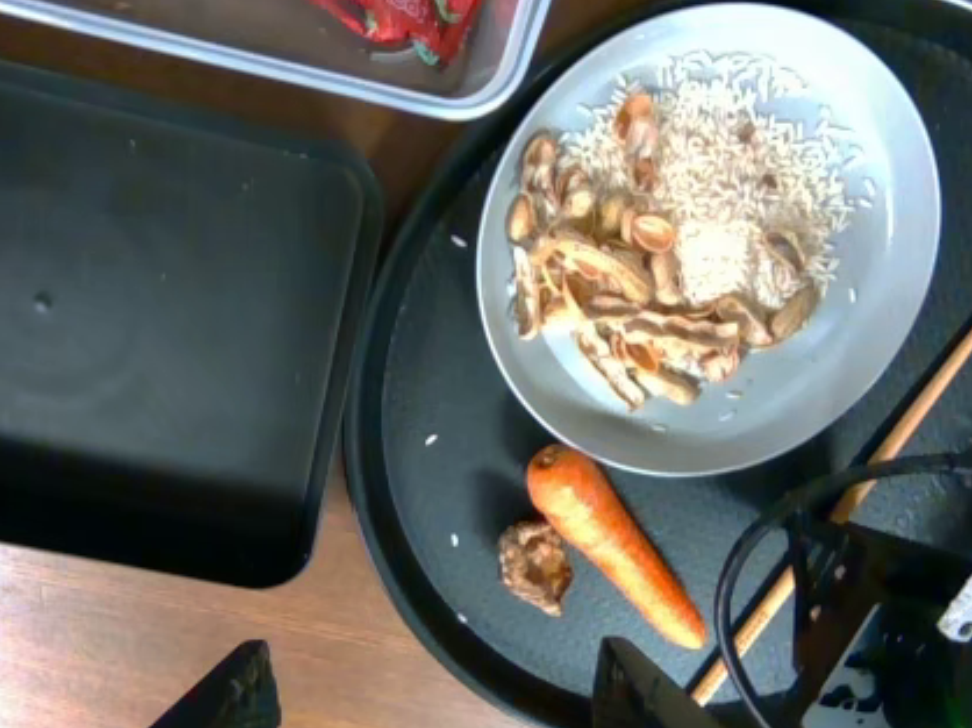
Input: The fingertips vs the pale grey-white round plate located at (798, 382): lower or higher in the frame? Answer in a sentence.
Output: The fingertips are lower in the frame.
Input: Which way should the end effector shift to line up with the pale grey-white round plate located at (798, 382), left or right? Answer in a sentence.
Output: The side of the gripper that the pale grey-white round plate is on is the right.
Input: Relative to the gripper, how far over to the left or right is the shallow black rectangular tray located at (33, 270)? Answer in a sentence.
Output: Measured left/right from the fingertips, the shallow black rectangular tray located at (33, 270) sits 17.0 centimetres left.
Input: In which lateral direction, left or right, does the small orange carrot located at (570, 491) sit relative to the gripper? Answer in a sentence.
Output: The small orange carrot is positioned to the gripper's right.
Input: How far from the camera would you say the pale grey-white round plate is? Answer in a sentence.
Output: The distance from the camera to the pale grey-white round plate is 33.2 centimetres.
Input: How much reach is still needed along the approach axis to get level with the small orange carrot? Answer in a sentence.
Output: Counting only the direction the gripper points, the small orange carrot is ahead of the jaw tips by 20.4 centimetres.
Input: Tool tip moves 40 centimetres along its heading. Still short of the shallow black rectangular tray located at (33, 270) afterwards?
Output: No
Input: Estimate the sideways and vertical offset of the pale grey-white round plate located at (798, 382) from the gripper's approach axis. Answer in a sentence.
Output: In gripper coordinates, pointing the fingers straight at the pale grey-white round plate located at (798, 382) calls for a shift of 15.8 centimetres right and 6.2 centimetres down.
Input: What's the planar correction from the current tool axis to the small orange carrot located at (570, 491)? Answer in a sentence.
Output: The alignment correction needed for the small orange carrot located at (570, 491) in the gripper frame is 5.5 centimetres right and 10.1 centimetres down.
